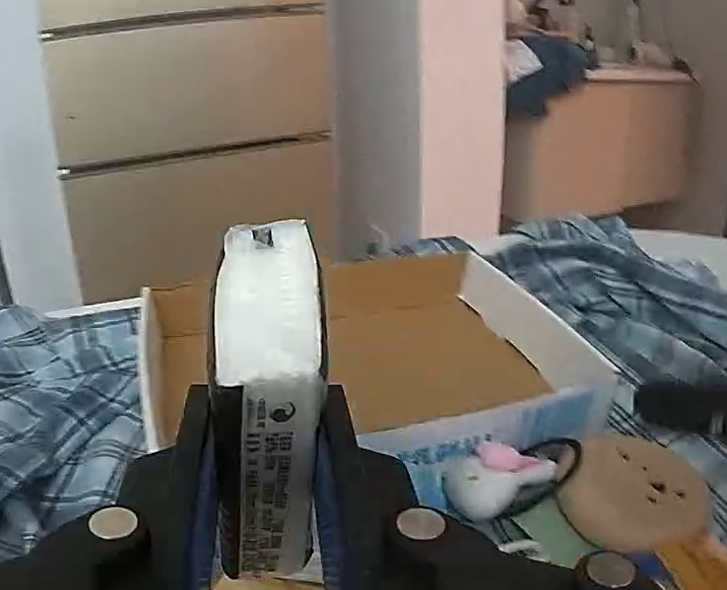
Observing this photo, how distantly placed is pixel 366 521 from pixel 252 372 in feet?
0.101

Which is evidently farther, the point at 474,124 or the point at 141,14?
the point at 474,124

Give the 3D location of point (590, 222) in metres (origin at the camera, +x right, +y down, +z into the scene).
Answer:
(0.225, -0.066, 0.583)

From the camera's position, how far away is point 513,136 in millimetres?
1547

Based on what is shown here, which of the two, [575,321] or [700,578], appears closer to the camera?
[700,578]

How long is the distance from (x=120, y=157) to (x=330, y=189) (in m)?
0.410

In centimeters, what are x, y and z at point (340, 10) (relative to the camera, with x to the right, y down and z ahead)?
(-4.4, -75.6, 155.0)

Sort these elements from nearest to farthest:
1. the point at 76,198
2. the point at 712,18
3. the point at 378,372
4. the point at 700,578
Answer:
1. the point at 700,578
2. the point at 378,372
3. the point at 76,198
4. the point at 712,18

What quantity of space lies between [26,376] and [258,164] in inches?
32.29

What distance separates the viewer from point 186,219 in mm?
1107

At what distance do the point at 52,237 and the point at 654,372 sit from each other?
1.496 metres

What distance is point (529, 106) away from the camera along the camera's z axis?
1.455m

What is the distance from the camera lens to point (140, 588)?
0.225 feet

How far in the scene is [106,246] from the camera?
3.481 feet

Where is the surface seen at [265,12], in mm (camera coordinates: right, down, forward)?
(-166, -505, 1030)

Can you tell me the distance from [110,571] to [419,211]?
140.6cm

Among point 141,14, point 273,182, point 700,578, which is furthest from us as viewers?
point 273,182

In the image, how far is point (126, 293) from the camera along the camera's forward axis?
43.92 inches

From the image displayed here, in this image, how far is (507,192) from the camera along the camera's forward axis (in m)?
1.642

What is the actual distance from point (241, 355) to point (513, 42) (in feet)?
4.984

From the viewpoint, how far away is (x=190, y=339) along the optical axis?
0.411 meters

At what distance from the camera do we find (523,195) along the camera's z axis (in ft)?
5.274
